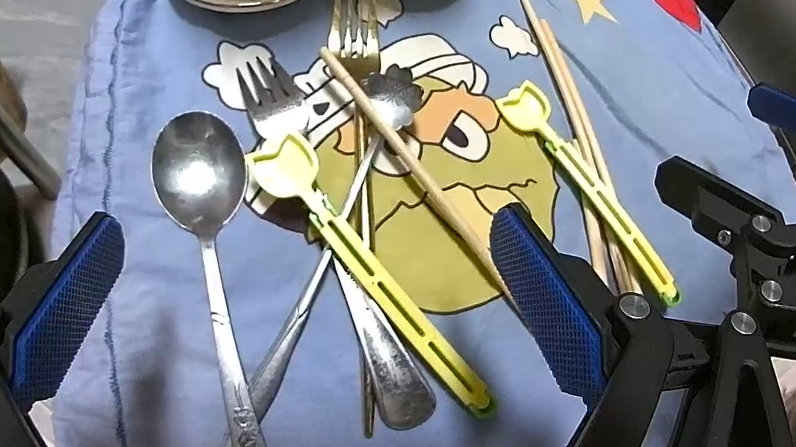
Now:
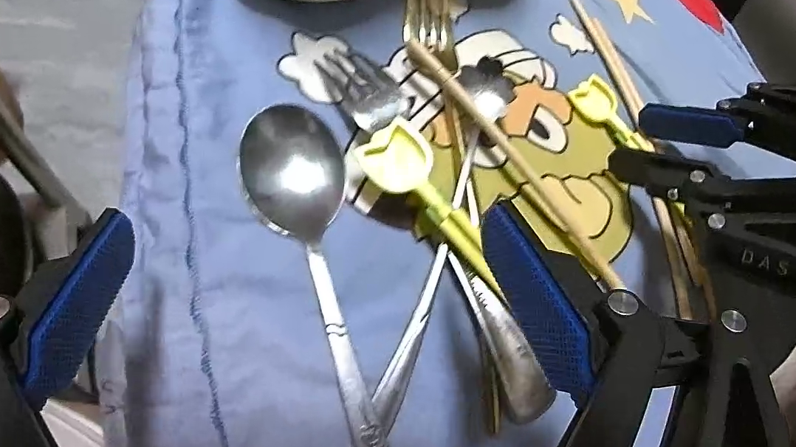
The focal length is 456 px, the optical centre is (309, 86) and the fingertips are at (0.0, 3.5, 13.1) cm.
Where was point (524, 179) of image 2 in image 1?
[425, 188]
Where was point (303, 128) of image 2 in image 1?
[203, 135]
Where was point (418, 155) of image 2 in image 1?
[306, 163]
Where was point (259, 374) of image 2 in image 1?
[152, 350]
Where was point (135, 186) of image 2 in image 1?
[71, 182]
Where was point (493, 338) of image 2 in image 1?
[369, 342]
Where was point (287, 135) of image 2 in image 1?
[190, 141]
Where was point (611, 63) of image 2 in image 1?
[554, 66]
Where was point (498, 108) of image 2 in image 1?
[402, 117]
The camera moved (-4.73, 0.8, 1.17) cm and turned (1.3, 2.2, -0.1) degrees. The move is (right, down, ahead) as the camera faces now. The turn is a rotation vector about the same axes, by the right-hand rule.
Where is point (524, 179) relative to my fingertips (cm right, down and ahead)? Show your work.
Match in image 1: (425, 188)
Lens distortion: too large to triangulate
Estimated depth ≈ 17.8 cm
Right of the camera ≈ 9.2 cm
Down from the camera ≈ 4.0 cm
From the fingertips = (right, down, depth) - fingertips = (9.2, 4.0, 17.8) - (0.0, 3.5, 13.1) = (9.2, 0.5, 4.7) cm
Between the fingers? no
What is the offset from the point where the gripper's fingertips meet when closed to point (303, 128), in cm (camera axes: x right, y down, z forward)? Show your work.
Match in image 1: (203, 135)
Lens distortion: small
Without the rotation = (203, 135) rotated by (-1.3, -2.2, 0.1) degrees = (184, 146)
Shift in x = 184 - 303 = -119 px
Pixels from centre = 184 - 309 = -125 px
Depth = (focal length × move right - pixels from centre × move ahead) / shift = (456 × (-4.73) - (-125) × 1.17) / (-119) = (-2156.88 - (-146.25)) / (-119) = -2010.63 / (-119) = 16.9 cm
Right of the camera = (x - centre x) × depth / focal length = (303 - 309) × 16.9 / 456 = -0.2 cm
Down from the camera = (y - centre y) × depth / focal length = (128 - 86) × 16.9 / 456 = 1.6 cm
From the fingertips = (right, down, depth) - fingertips = (-0.2, 1.6, 16.9) - (0.0, 3.5, 13.1) = (-0.2, -1.9, 3.8) cm
Between the fingers? no
